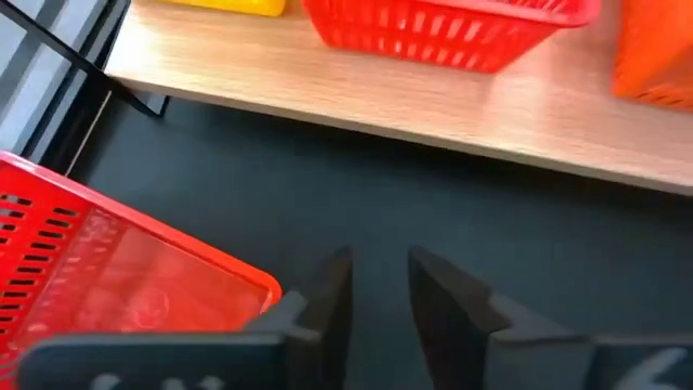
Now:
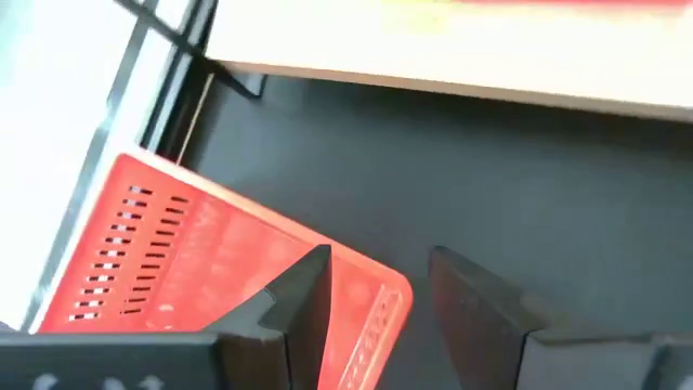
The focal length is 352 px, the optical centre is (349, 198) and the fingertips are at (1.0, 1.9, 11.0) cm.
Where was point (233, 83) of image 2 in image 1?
[134, 102]
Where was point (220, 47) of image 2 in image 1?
[120, 68]
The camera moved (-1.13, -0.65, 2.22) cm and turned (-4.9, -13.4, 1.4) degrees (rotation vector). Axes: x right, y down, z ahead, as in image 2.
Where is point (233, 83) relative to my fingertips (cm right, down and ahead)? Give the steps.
Match in image 1: (134, 102)
Lens distortion: small
Corrected for the turn = (134, 102) rotated by (4.9, 13.4, -1.4) degrees = (228, 85)
Disparity in x = 228 - 233 = -5 px, too small to triangulate
Depth by eye ≈ 20.5 cm
Right of the camera = (x - centre x) × depth / focal length = (233 - 349) × 20.5 / 352 = -6.8 cm
Down from the camera = (y - centre y) × depth / focal length = (83 - 198) × 20.5 / 352 = -6.7 cm
Offset = (right, down, depth) - fingertips = (-6.8, -6.7, 20.5) - (1.0, 1.9, 11.0) = (-7.8, -8.6, 9.5) cm
Would closing now pinch that exact spot? no
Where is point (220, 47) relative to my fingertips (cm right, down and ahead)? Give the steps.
Match in image 1: (120, 68)
Lens distortion: small
Corrected for the turn = (120, 68) rotated by (4.9, 13.4, -1.4) degrees = (215, 54)
Disparity in y = 54 - 47 = 7 px, too small to triangulate
Depth by eye ≈ 18.0 cm
Right of the camera = (x - centre x) × depth / focal length = (220 - 349) × 18.0 / 352 = -6.6 cm
Down from the camera = (y - centre y) × depth / focal length = (47 - 198) × 18.0 / 352 = -7.7 cm
Offset = (right, down, depth) - fingertips = (-6.6, -7.7, 18.0) - (1.0, 1.9, 11.0) = (-7.6, -9.6, 7.0) cm
Would closing now pinch that exact spot? no
